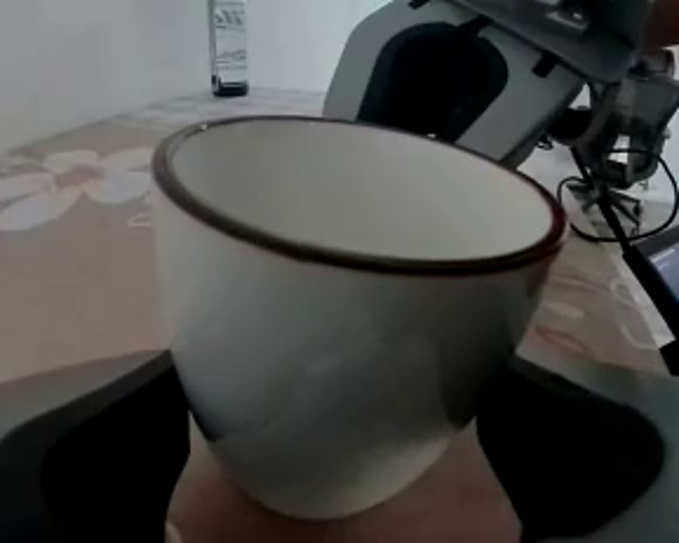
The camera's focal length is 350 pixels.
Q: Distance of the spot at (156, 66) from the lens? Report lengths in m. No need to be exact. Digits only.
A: 0.51
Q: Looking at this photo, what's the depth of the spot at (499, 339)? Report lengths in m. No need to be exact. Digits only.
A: 0.07
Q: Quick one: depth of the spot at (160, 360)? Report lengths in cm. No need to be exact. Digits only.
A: 9
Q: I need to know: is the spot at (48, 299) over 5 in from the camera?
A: yep
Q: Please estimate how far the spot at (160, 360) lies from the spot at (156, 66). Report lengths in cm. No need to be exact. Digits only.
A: 63
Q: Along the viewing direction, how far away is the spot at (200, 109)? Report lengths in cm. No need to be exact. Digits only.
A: 50
